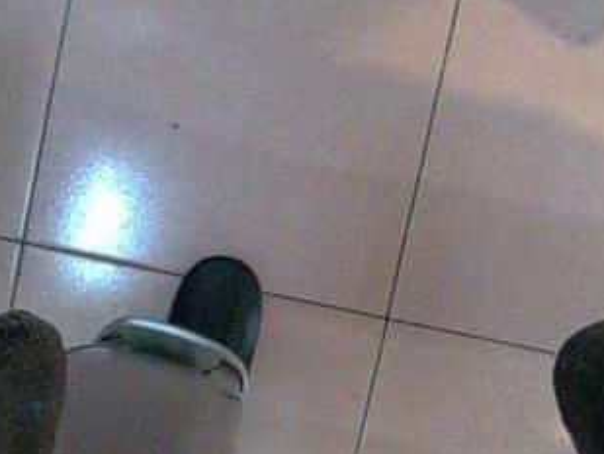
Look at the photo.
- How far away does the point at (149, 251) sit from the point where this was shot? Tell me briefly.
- Somewhere near 61 centimeters.
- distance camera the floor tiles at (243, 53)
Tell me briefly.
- About 62 centimeters from the camera.
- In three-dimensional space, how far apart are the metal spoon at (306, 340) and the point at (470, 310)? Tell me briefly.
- The camera can't see the metal spoon from here.
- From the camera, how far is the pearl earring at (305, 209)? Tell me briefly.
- I can't spot any pearl earring.
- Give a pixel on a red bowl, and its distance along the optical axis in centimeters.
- I can't answer that: there isn't a red bowl in the photo.
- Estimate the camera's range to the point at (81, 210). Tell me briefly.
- Somewhere near 60 centimeters.
